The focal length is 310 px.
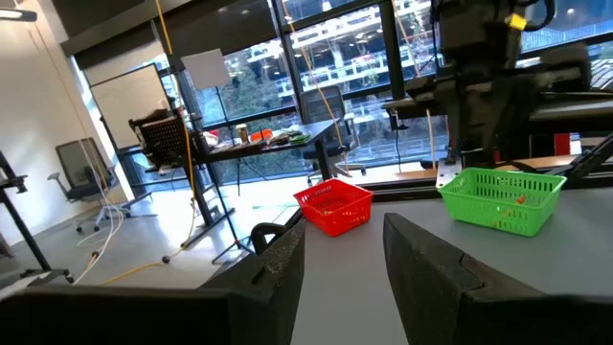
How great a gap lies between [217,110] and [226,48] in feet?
2.280

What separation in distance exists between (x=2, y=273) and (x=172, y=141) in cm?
223.9

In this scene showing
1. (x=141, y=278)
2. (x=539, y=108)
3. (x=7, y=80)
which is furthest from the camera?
(x=7, y=80)

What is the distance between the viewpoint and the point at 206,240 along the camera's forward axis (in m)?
2.761

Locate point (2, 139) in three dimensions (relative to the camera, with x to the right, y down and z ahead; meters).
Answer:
(-3.254, -0.382, 3.257)

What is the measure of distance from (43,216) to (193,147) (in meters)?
2.620

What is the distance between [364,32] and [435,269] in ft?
11.082

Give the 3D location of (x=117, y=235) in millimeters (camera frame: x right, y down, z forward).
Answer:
(-2158, 672, 3454)

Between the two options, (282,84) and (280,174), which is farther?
(280,174)

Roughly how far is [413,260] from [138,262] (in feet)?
10.135

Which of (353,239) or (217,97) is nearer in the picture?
(353,239)

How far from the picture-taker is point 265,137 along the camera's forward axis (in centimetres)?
227.9

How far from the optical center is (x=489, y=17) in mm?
318

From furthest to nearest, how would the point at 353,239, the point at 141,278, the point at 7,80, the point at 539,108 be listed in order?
1. the point at 7,80
2. the point at 141,278
3. the point at 539,108
4. the point at 353,239

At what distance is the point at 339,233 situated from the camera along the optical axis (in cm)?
58.5

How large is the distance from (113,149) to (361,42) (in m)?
3.252

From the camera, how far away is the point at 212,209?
316.9cm

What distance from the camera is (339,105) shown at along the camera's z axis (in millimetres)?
3267

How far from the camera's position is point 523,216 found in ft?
1.426

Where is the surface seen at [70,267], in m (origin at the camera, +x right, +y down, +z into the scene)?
(-2.244, 0.867, 2.878)

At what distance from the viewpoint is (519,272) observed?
384mm

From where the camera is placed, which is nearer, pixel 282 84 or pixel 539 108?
pixel 539 108

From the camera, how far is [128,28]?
345.4cm
